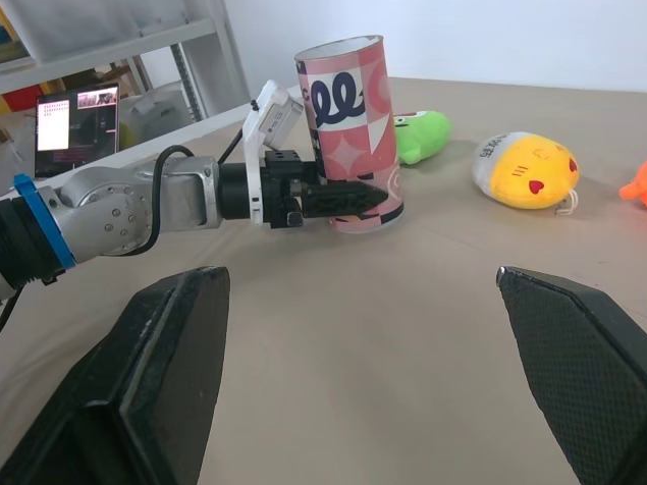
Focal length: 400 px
| green plush toy pixel | (424, 133) |
| point-to-point distance the surface at (319, 195)–the surface at (167, 365) | 0.260 meters |
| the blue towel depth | not in frame |
| farther from viewpoint the surface at (533, 274) vs the surface at (226, 200) | the surface at (226, 200) |
